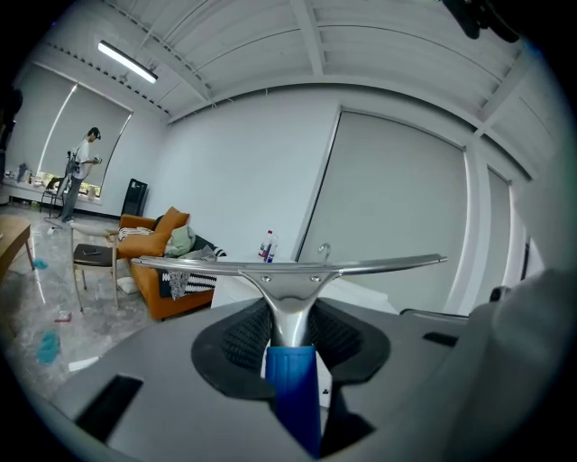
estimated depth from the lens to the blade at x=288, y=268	4.9 inches
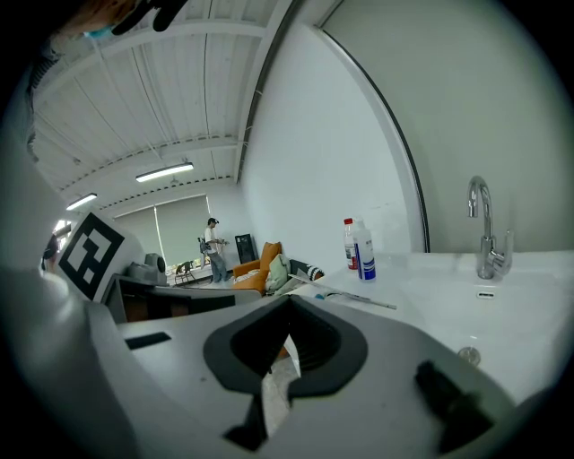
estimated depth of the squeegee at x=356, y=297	13.2 inches
